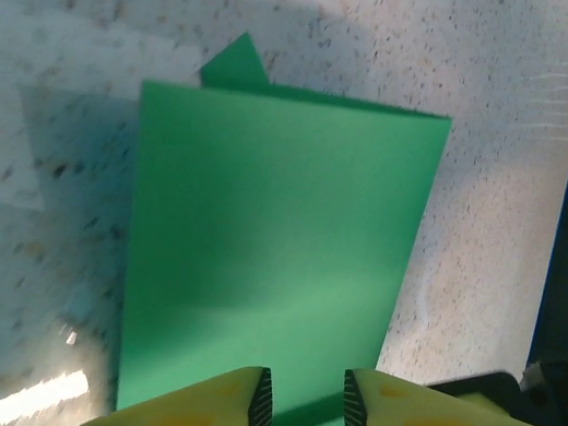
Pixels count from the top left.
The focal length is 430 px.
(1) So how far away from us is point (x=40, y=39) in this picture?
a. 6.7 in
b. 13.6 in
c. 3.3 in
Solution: c.
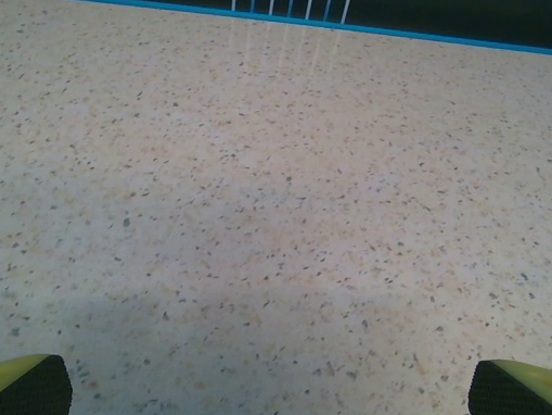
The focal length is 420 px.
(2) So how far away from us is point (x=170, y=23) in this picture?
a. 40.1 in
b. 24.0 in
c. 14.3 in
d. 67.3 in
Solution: c.
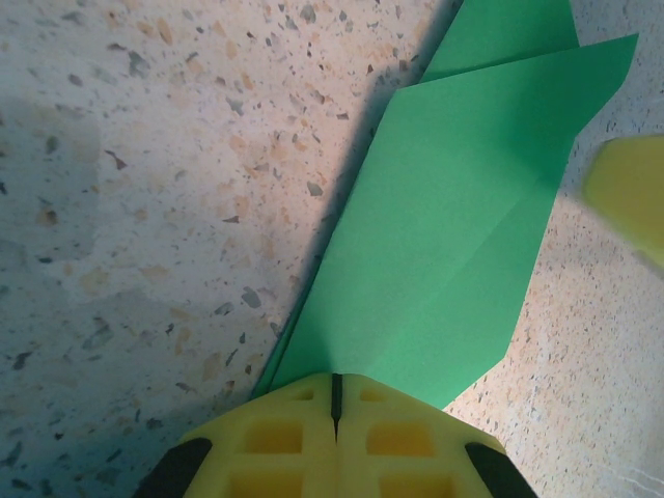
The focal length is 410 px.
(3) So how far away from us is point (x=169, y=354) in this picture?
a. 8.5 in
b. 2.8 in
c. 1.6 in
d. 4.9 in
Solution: b.
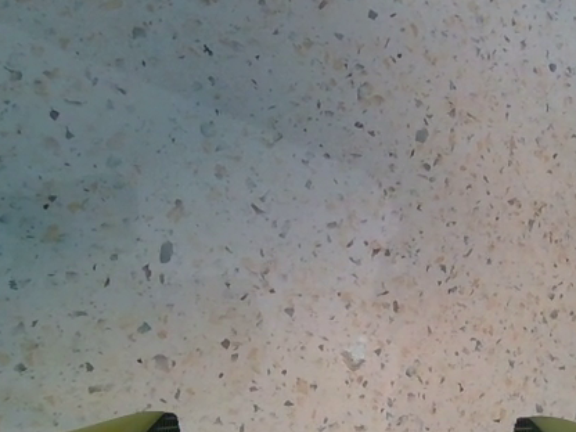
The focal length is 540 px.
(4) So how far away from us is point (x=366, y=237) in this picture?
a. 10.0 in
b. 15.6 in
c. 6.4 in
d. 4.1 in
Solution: c.
